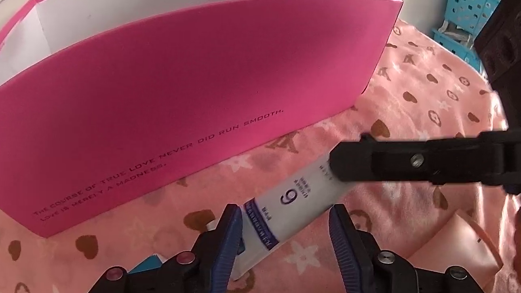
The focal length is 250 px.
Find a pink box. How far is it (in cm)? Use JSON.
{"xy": [151, 67], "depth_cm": 8.5}
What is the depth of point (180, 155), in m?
0.134
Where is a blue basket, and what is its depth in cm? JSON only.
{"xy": [470, 5], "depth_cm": 53.2}
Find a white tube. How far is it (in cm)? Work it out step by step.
Location: (272, 217)
Edges: (263, 194), (294, 234)
Apparent size = √((294 − 263)² + (234 − 194)²) = 51 px
Physical size ≈ 2.5 cm
Distance from the camera = focal length × physical size ÷ apparent size = 250 × 2.5 ÷ 51 = 12.3 cm
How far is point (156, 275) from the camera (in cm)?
6.4
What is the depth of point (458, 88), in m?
0.277
